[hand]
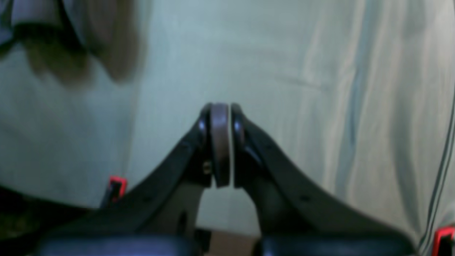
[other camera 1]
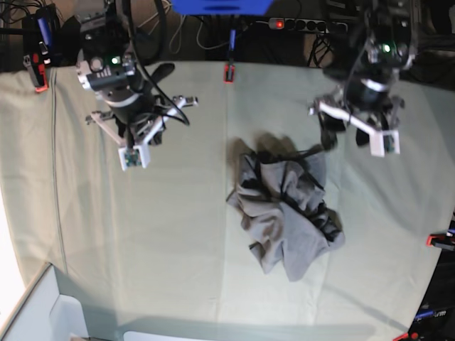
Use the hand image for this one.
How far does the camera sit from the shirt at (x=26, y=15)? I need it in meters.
around 0.195 m
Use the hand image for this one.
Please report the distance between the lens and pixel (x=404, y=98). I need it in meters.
around 0.222 m
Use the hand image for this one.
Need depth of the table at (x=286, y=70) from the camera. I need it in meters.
around 0.224 m
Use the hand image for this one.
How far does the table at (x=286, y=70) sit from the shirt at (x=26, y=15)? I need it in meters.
around 0.270 m
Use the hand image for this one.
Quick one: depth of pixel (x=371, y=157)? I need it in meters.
around 0.222 m
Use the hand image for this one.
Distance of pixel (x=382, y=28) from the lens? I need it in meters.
around 0.222 m
